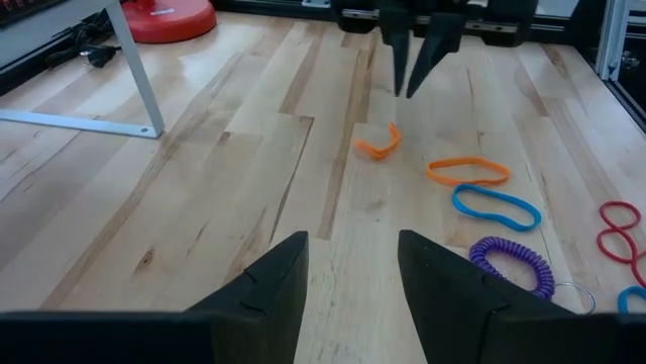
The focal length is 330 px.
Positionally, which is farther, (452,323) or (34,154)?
(34,154)

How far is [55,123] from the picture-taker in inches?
13.38

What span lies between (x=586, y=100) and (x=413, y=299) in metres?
0.458

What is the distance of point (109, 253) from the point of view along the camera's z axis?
0.238 meters

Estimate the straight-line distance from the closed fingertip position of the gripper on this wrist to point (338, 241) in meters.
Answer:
0.144

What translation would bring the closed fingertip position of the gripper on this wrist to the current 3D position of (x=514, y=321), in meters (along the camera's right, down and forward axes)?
(0.021, 0.003, -0.056)

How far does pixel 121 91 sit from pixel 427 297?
0.436 m

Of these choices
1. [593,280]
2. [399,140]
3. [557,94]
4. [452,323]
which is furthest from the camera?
[557,94]

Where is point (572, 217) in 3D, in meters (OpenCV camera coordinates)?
(0.208, 0.028, 0.273)

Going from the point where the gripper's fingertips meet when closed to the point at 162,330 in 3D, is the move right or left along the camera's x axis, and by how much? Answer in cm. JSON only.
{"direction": "left", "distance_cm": 2.8}

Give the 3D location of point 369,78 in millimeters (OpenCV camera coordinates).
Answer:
(58, -139, 427)

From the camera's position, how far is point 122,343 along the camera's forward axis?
0.115 feet

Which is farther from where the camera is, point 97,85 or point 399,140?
point 97,85

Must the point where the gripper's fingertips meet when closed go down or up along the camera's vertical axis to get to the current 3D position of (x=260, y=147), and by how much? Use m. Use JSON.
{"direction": "up", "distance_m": 0.057}

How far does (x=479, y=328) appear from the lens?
0.062 metres

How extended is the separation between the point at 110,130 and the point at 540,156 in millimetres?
440

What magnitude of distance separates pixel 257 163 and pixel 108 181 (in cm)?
13.2

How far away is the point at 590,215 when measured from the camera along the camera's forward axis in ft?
0.903

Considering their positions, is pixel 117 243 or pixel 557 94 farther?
pixel 557 94

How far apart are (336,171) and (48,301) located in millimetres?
230

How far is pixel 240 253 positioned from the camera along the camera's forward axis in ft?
0.793

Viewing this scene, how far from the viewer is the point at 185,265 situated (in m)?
0.233

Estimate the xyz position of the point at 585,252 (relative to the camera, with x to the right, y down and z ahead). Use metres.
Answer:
(0.201, 0.052, 0.250)

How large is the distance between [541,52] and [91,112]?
0.625 metres

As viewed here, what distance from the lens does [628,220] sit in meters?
0.272

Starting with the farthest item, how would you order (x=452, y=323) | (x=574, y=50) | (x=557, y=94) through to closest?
1. (x=574, y=50)
2. (x=557, y=94)
3. (x=452, y=323)

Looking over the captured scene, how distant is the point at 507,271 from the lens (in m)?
0.235
